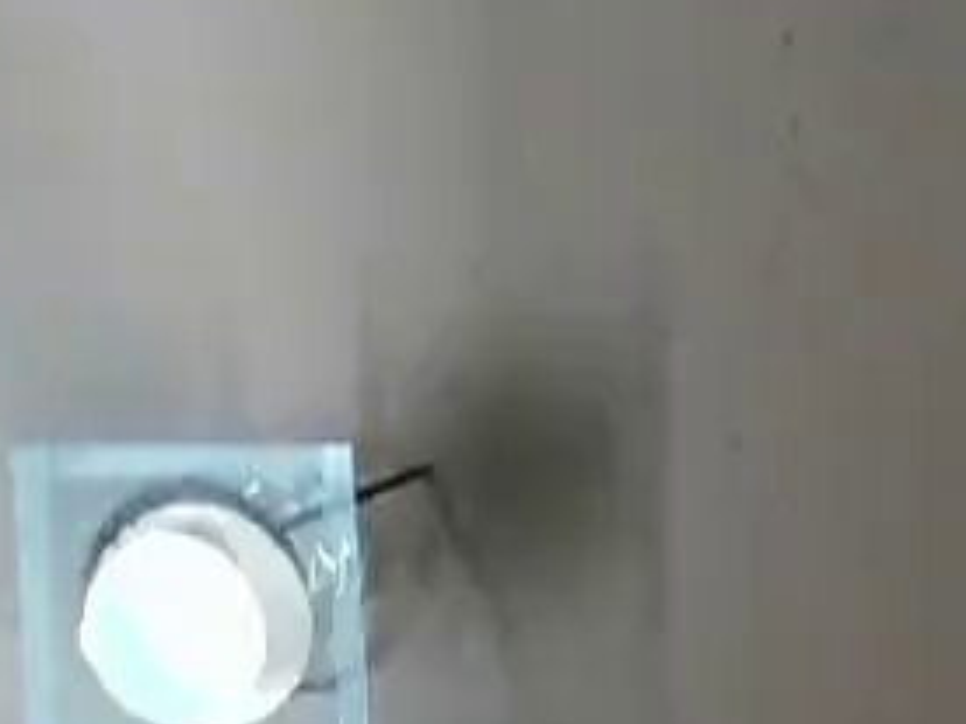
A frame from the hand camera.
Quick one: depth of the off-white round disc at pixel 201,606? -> approximately 18.2 in
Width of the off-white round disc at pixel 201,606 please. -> approximately 3.1 in
